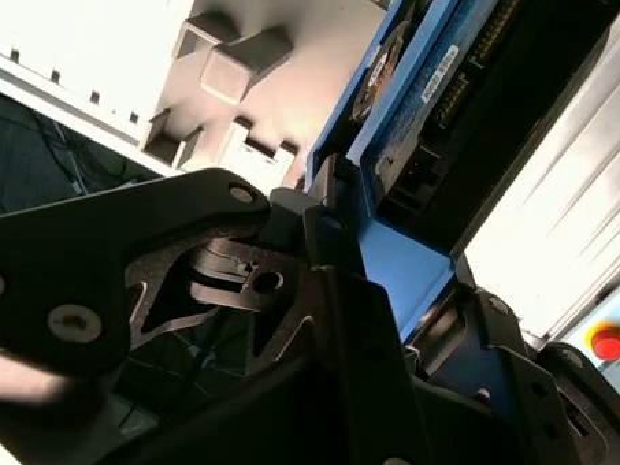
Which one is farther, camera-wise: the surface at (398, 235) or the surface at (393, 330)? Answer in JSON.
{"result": "surface at (398, 235)"}
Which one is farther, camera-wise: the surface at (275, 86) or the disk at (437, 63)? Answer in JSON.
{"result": "surface at (275, 86)"}
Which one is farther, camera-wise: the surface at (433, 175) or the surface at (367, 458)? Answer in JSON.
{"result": "surface at (433, 175)"}
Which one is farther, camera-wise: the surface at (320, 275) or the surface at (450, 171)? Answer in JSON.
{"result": "surface at (450, 171)"}
